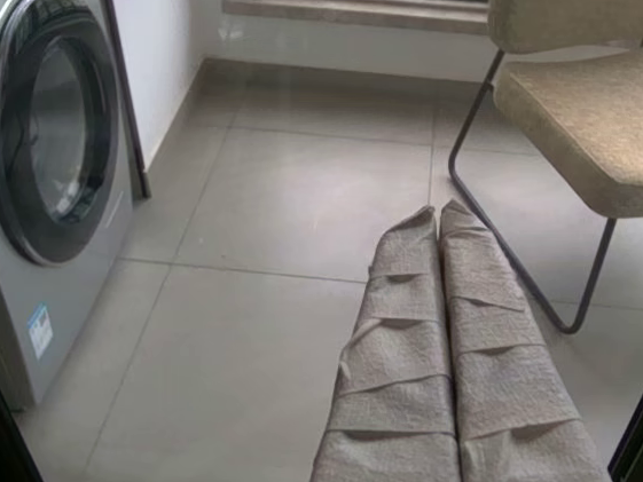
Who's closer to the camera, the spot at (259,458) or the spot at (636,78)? The spot at (259,458).
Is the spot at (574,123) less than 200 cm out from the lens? Yes.
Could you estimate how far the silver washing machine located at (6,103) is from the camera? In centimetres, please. 114 cm.
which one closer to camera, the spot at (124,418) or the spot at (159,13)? The spot at (124,418).
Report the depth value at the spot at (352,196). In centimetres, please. 188 cm.
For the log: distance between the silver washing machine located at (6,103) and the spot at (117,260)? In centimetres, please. 63 cm.
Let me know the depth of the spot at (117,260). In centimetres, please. 172 cm.
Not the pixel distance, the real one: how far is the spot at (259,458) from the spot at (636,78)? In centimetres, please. 117 cm.
